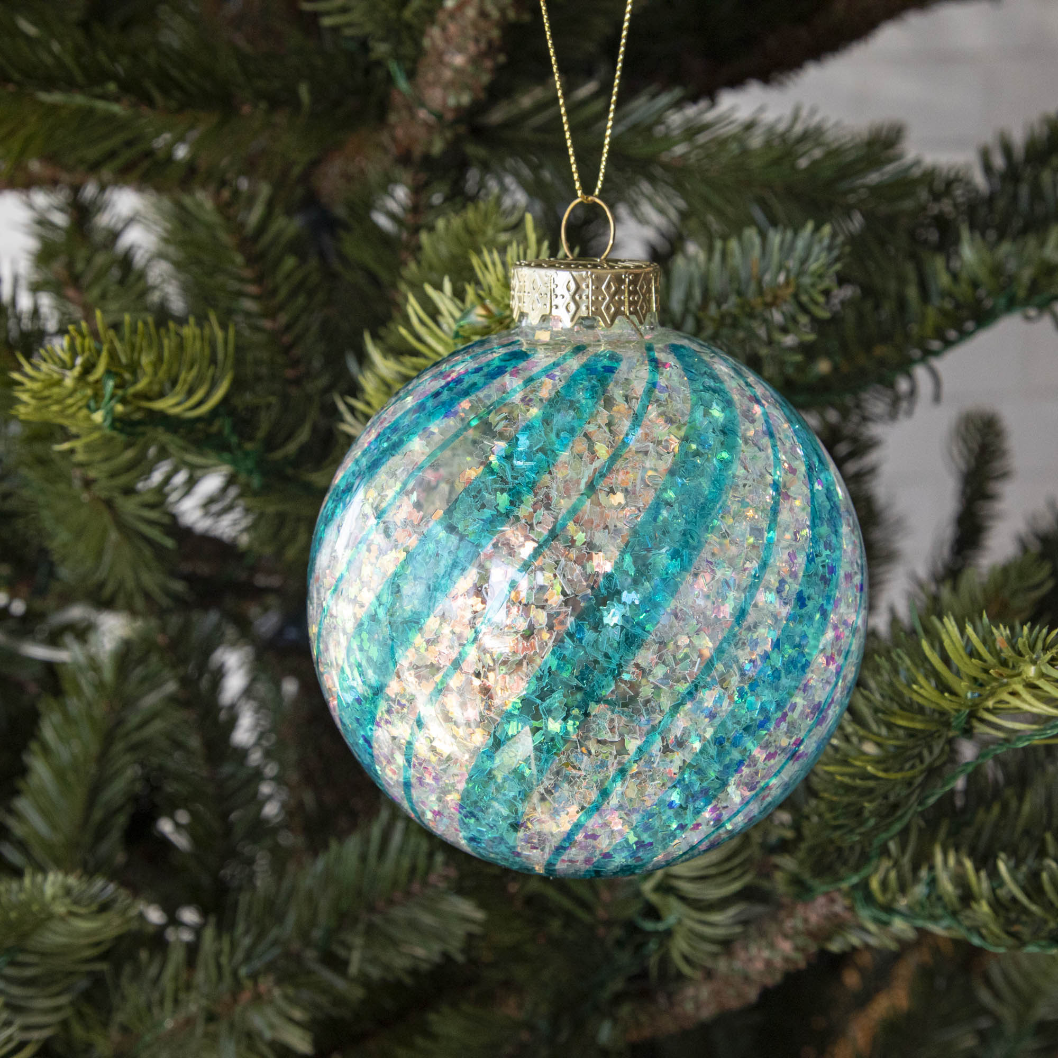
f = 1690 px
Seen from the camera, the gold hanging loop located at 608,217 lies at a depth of 25.6 cm.
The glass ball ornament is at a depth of 22.0 cm.
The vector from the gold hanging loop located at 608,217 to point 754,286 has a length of 4.0 cm.
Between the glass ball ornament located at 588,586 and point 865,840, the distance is 9.0 cm.
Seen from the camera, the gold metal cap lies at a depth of 24.5 cm.
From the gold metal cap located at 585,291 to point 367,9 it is 8.7 cm.
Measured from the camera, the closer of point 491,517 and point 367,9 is point 491,517.
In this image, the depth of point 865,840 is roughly 28.1 cm.
